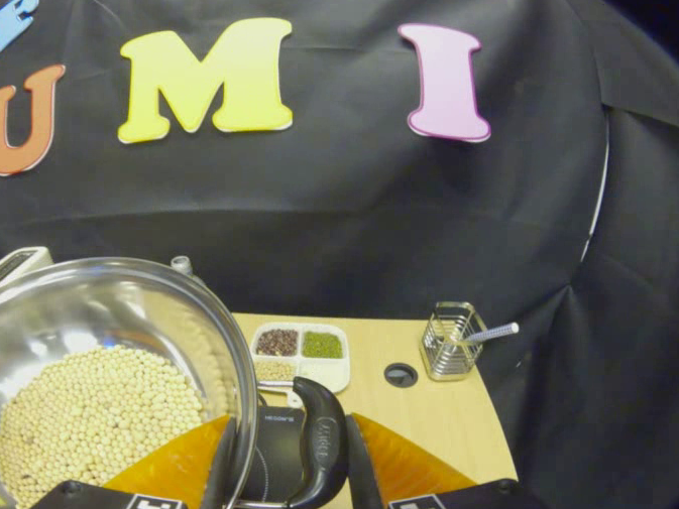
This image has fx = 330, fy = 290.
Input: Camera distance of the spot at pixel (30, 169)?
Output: Approx. 48.3 cm.
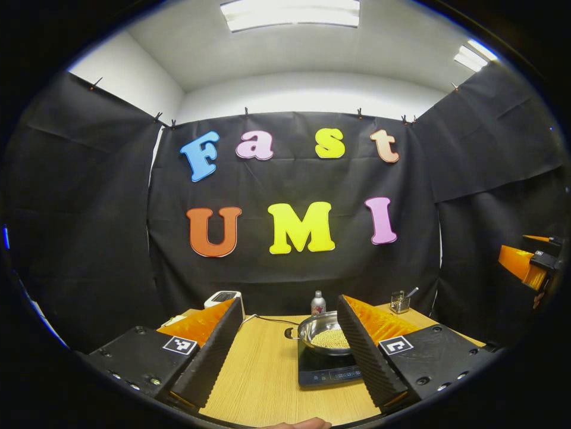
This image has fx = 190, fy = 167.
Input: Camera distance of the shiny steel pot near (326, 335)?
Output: Approx. 45.1 cm.
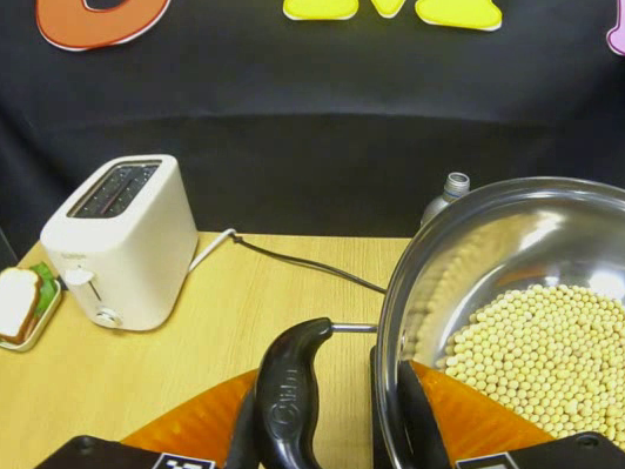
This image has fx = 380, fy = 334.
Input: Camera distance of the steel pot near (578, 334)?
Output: Approx. 17.9 cm.
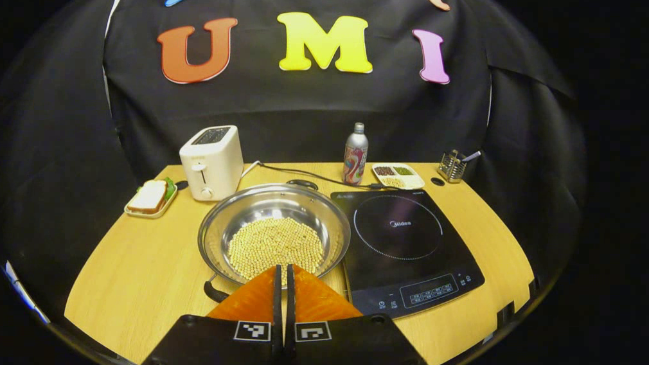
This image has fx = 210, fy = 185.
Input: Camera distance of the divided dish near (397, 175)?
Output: Approx. 61.5 cm.
